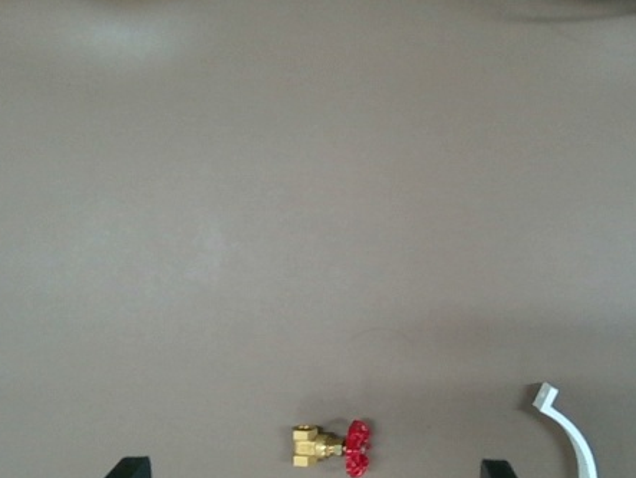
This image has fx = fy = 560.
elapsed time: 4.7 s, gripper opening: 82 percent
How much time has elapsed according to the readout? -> The elapsed time is 4.7 s.
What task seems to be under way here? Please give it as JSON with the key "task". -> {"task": "possibly approaching an item on the surface to pick it up, though nothing is being held yet"}
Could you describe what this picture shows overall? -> The view looks onto a mostly empty, plain grey-beige surface. Near the bottom edge there is a brass valve with a red handle, and a curved white piece sits in the lower right corner. Two dark gripper tips poke in from the bottom edge.
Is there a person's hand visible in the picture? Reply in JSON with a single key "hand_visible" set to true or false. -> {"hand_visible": false}
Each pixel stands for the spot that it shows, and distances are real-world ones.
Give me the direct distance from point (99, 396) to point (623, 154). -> 22.7 inches
